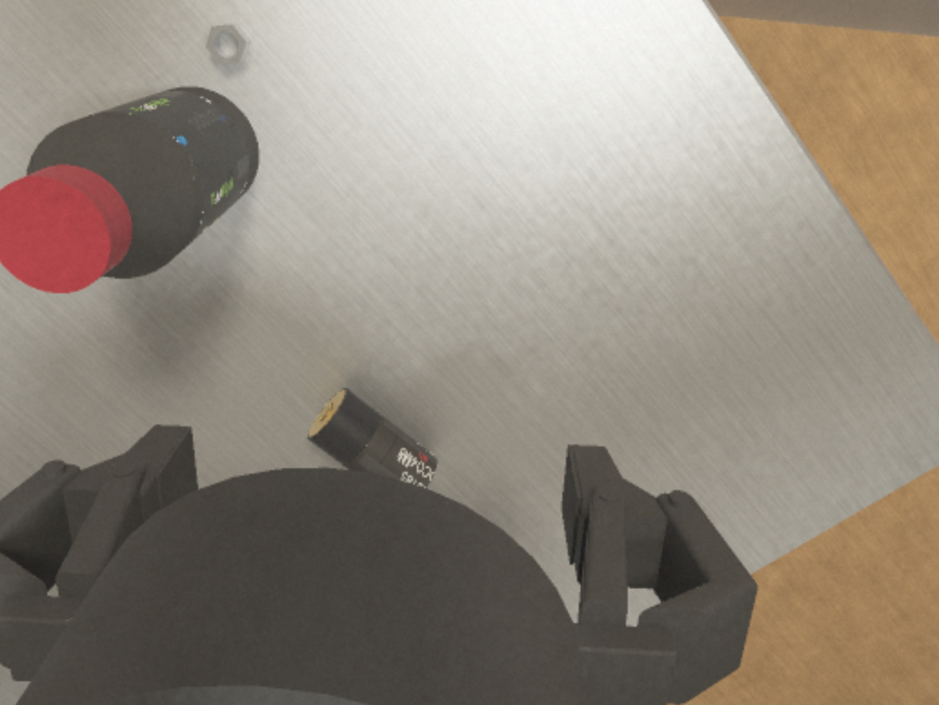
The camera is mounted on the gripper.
You point straight at the nut at pixel (217, 48) after moving seventy millimetres left and ninety millimetres up.
The gripper's remaining advance to be level with the bottle at pixel (122, 190) is thirty-four millimetres.
The gripper is lined up with the bottle at pixel (122, 190) once it moves sixty-nine millimetres left and sixty millimetres up.
The TCP must translate sideways to align with the battery at pixel (370, 441), by nineteen millimetres left.
The side-to-side move that centers the gripper on the spot at (595, 186) is sixty-eight millimetres right.
The lateral move that lines the hand up with the spot at (650, 15) is eighty-three millimetres right.
